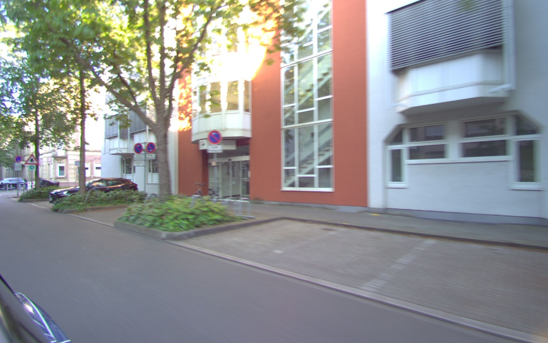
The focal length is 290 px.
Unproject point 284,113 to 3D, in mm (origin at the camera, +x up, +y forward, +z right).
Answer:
(2654, 13775, 475)

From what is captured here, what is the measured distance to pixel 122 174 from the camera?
25.0m

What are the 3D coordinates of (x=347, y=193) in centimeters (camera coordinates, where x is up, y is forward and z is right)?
(-83, 1139, 287)

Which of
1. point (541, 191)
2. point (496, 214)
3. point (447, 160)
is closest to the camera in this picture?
point (541, 191)

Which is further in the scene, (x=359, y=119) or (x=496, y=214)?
(x=359, y=119)

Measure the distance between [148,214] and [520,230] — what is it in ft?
32.0

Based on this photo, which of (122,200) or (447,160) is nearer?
(447,160)

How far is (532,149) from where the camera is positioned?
9.23 metres

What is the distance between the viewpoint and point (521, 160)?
8.11 m

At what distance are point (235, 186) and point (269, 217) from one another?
10088 mm

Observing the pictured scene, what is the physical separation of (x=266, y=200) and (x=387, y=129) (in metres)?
6.54

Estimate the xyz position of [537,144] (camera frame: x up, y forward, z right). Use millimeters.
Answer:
(703, 7901, 7114)

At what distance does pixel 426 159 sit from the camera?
11190 millimetres

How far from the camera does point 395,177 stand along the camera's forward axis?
10646mm

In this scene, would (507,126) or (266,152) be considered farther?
(266,152)

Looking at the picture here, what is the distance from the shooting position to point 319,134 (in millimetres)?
14365

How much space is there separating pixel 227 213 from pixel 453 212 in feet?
23.0

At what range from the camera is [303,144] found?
14.9 meters

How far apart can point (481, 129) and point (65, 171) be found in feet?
150

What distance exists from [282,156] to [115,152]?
15.8 m

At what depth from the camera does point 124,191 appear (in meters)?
17.2

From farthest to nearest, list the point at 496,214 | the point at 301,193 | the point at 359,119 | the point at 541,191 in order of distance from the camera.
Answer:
1. the point at 301,193
2. the point at 359,119
3. the point at 496,214
4. the point at 541,191

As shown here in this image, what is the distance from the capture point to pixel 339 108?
11.6 m
